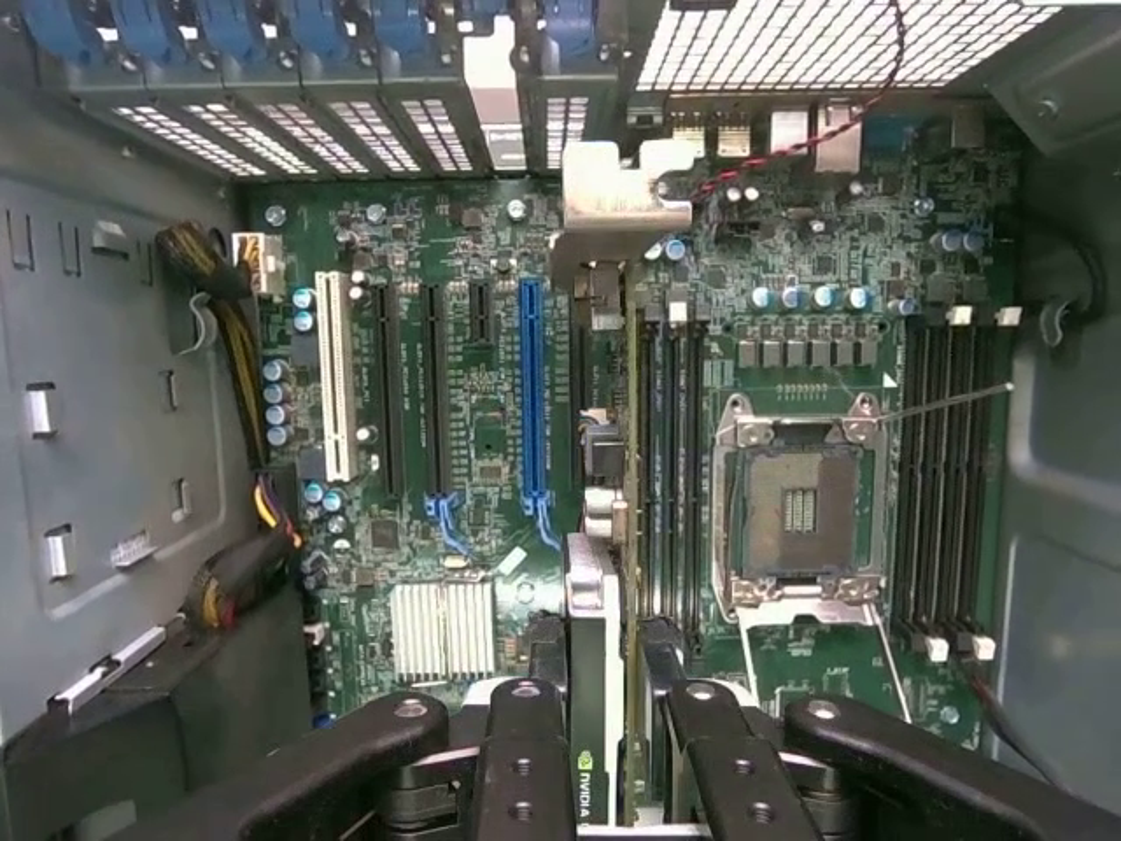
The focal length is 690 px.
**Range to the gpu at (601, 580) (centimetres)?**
The camera is separated from the gpu at (601, 580) by 14.6 centimetres.

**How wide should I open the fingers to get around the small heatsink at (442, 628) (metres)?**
The small heatsink at (442, 628) is approximately 0.045 metres in width.

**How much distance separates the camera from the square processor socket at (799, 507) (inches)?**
Seen from the camera, the square processor socket at (799, 507) lies at a depth of 12.0 inches.

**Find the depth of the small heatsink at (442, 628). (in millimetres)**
The distance between the lens and the small heatsink at (442, 628) is 305 millimetres.

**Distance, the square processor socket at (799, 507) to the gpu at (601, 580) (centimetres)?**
The actual distance between the square processor socket at (799, 507) and the gpu at (601, 580) is close to 18.5 centimetres.

